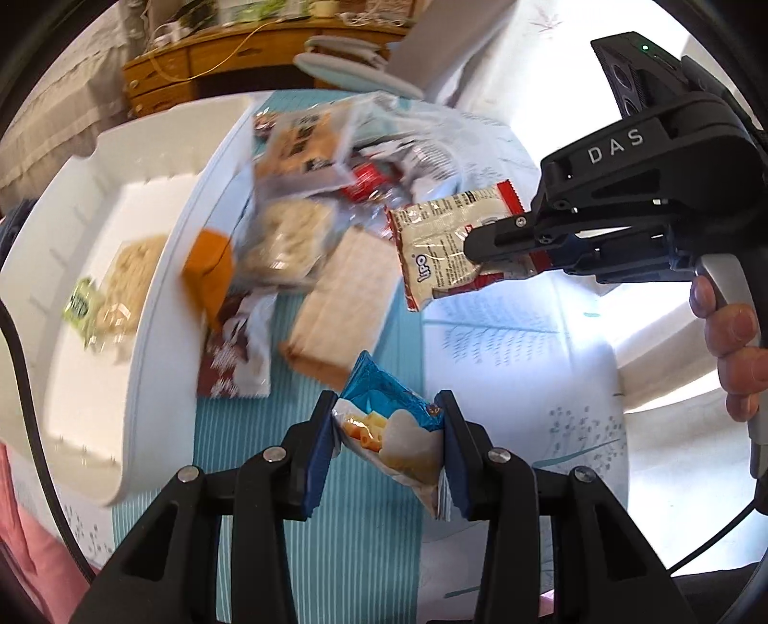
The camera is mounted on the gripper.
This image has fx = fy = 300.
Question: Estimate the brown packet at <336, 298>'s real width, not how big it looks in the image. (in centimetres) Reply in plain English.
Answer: Edge to edge, the brown packet at <336, 298> spans 5.5 cm.

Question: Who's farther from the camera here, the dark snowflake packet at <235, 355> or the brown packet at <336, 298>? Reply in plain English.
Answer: Of the dark snowflake packet at <235, 355> and the brown packet at <336, 298>, the more distant from the viewpoint is the brown packet.

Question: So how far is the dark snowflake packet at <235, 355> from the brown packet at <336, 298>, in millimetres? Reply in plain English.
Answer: As the crow flies, the dark snowflake packet at <235, 355> to the brown packet at <336, 298> is 78 mm.

